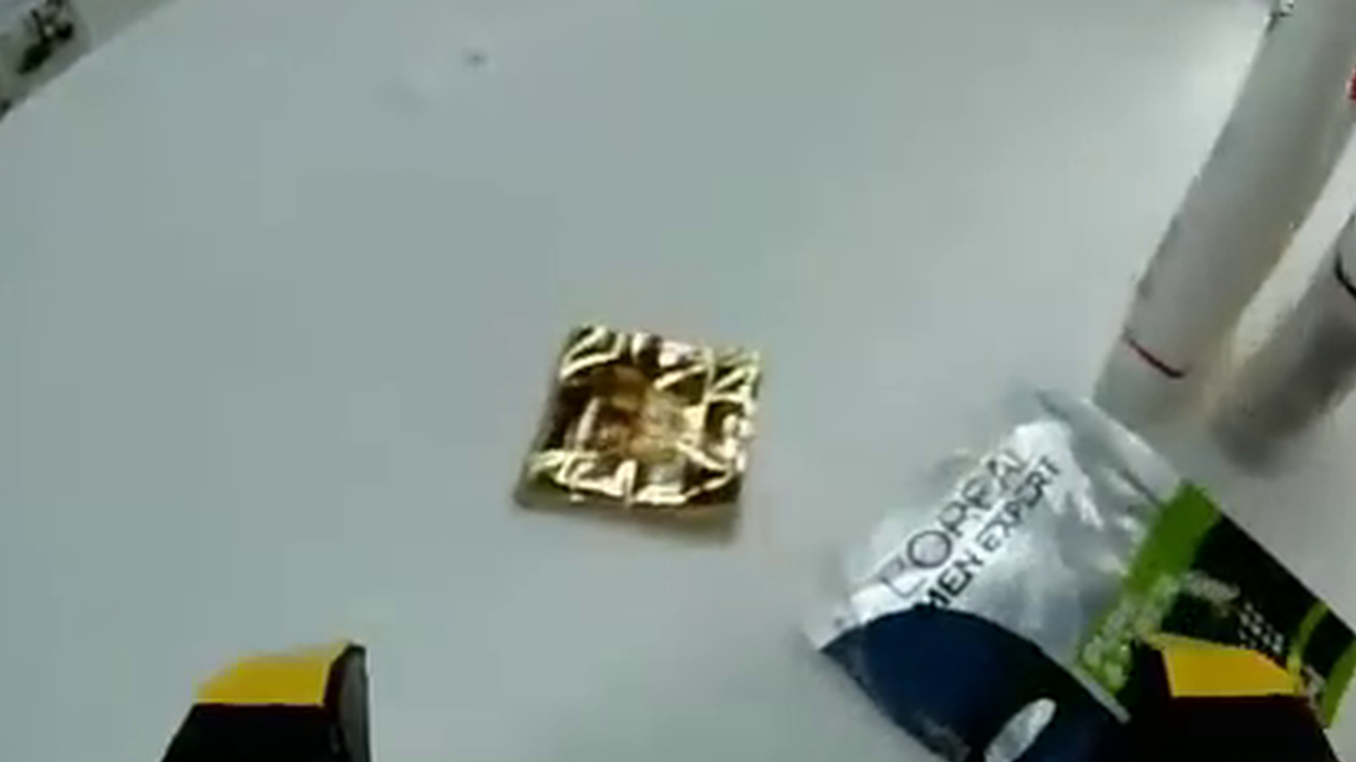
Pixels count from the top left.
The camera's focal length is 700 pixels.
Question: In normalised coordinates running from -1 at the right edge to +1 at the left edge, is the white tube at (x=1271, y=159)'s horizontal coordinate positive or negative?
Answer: negative

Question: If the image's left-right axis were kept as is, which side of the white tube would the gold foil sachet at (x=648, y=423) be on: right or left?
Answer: left

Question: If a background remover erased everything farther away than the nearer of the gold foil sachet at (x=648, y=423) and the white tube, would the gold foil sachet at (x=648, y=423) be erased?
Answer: yes

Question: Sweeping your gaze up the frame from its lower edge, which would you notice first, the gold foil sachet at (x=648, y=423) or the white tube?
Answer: the gold foil sachet

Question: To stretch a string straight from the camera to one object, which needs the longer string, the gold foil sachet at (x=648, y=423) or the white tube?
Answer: the gold foil sachet

